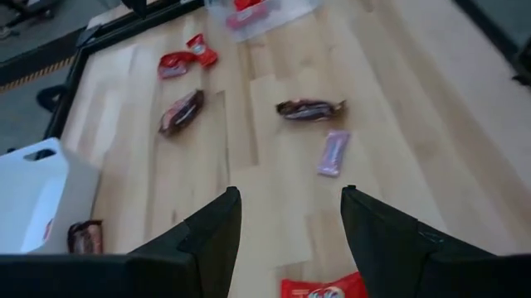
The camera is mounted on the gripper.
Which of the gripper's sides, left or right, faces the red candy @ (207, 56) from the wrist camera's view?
left
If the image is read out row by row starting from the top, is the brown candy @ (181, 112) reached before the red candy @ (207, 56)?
no
